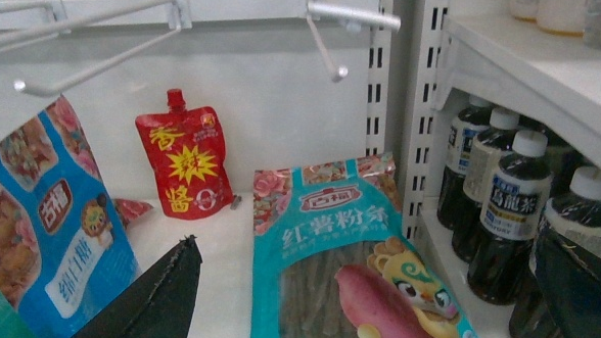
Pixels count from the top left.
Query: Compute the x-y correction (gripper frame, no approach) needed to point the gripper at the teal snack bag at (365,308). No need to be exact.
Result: 2 cm to the right and 22 cm down
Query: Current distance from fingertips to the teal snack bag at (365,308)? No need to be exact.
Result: 28 cm
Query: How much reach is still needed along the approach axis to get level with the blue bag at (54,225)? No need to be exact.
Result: 16 cm
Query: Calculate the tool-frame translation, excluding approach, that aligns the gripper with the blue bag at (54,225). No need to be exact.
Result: 21 cm to the left and 12 cm down
